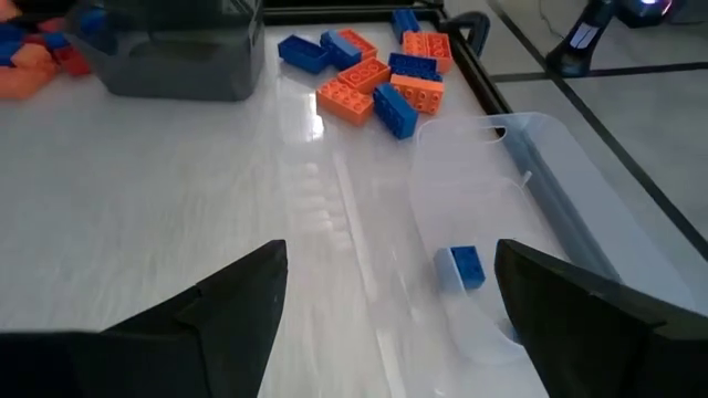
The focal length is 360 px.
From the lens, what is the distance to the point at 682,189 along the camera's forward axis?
1.586 metres

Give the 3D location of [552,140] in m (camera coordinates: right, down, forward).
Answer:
(0.190, -0.055, 0.340)

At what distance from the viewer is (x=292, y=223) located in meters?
0.339

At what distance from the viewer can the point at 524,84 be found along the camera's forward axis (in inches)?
78.32

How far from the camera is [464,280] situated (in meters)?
0.291

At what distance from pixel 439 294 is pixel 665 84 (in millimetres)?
2609

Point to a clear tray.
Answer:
[552, 221]

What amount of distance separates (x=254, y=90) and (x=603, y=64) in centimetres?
247.0

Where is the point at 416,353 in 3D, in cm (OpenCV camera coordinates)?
(5.0, 11.9, 27.7)

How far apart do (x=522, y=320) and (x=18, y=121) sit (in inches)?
20.64

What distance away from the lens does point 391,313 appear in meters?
0.294

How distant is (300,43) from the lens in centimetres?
48.4

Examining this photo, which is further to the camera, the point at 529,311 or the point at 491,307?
the point at 491,307

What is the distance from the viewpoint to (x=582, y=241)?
32.5cm

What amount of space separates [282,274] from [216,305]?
0.036 m

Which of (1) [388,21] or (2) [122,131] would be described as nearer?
(2) [122,131]

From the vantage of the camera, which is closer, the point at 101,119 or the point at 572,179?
the point at 572,179

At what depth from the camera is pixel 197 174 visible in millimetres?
367
